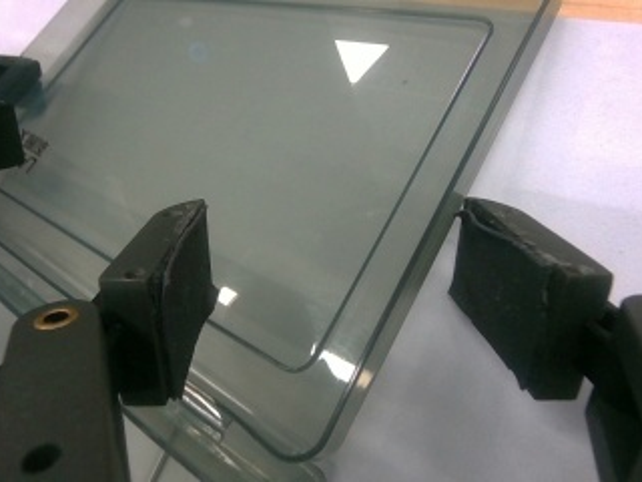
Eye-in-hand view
1. I'd like the distance from the camera to the point at (344, 231). In cm, please.
12.4
2. Can you tell me whether the lid @ (279, 151) or the point at (57, 25) is closer to the camera?
lid @ (279, 151)
3. Give me the depth of the point at (494, 250). In cm, please.
8.0
4. Which of the point at (526, 420) and the point at (313, 49) is at the front, depth-wise?
point at (526, 420)
